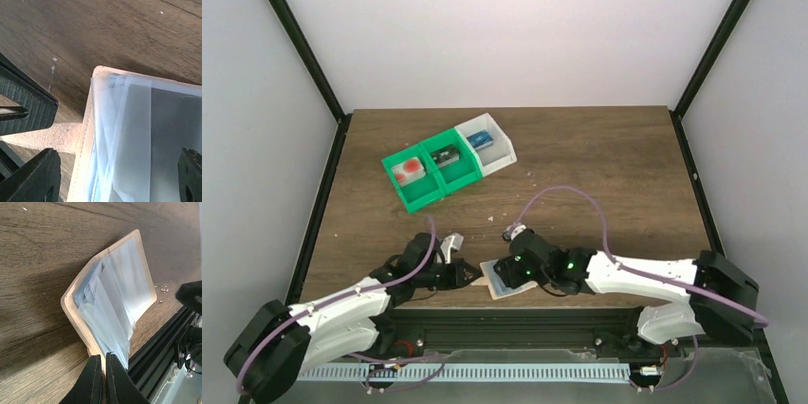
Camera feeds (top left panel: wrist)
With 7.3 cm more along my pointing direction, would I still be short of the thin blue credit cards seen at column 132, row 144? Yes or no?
no
